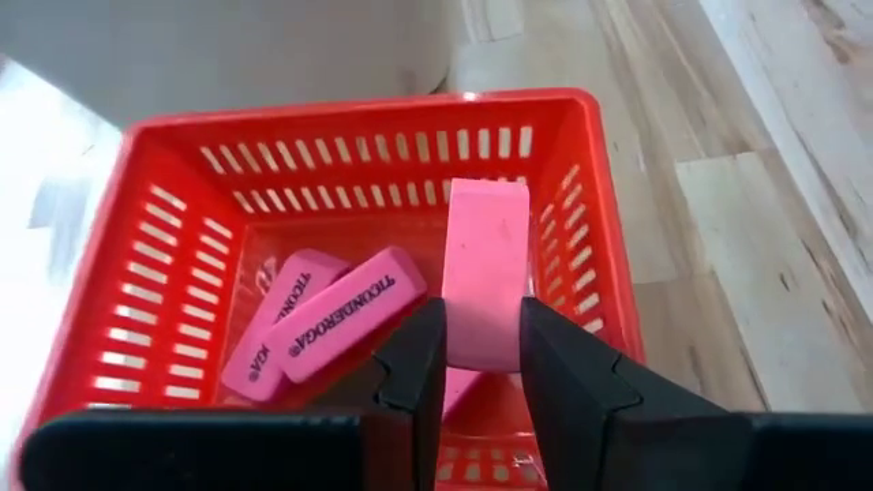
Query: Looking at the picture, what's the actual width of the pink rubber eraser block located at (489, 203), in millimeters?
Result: ~20 mm.
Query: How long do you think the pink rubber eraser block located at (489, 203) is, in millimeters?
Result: ~47 mm.
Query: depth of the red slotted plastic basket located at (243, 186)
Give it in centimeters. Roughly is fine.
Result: ~17 cm.
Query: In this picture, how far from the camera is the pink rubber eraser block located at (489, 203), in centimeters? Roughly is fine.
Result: ~11 cm.
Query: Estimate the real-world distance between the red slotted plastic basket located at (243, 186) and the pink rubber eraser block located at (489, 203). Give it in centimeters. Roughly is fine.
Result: ~10 cm.
